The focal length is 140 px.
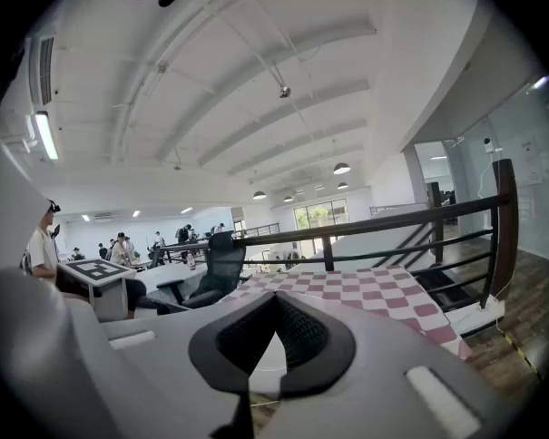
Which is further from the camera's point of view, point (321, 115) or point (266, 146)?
point (266, 146)

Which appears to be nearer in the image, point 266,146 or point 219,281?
point 219,281

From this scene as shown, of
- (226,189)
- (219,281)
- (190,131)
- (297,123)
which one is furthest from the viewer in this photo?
(226,189)

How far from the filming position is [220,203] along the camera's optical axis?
481.1cm

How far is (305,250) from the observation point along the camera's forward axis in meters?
6.343

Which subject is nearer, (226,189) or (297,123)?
(297,123)

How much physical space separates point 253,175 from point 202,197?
2.235 m

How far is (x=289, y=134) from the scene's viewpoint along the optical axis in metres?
3.712

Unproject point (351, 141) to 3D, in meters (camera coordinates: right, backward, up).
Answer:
(2.646, -3.996, 2.730)

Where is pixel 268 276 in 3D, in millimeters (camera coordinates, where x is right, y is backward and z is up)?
(-48, -967, -420)

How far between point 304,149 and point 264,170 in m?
1.817

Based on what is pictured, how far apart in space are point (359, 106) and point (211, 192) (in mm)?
5200

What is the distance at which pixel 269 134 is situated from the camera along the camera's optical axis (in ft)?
11.786

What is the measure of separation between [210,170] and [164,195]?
5.751ft

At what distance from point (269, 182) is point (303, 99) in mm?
3790

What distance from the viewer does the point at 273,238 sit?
109.9cm

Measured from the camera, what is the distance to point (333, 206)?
563.0 centimetres

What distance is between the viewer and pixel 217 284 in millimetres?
948

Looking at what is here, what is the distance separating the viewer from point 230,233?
1.163 m

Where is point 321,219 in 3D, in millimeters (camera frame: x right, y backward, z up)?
(2041, -5732, -17)

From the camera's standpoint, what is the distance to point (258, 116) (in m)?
2.937

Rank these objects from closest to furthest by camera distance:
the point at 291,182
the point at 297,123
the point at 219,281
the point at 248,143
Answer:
the point at 219,281
the point at 297,123
the point at 248,143
the point at 291,182

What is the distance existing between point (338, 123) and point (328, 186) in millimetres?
2741
